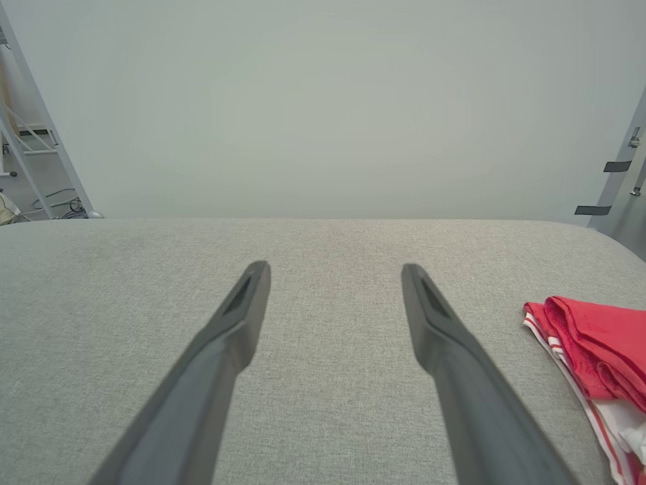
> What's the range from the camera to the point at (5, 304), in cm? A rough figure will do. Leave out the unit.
37
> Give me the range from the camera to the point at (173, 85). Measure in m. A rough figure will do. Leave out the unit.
0.64
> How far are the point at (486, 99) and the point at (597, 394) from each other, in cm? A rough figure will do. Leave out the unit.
51
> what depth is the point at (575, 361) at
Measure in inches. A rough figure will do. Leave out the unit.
10
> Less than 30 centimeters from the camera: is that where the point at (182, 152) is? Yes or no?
No.
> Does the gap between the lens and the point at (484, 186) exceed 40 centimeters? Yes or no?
Yes.
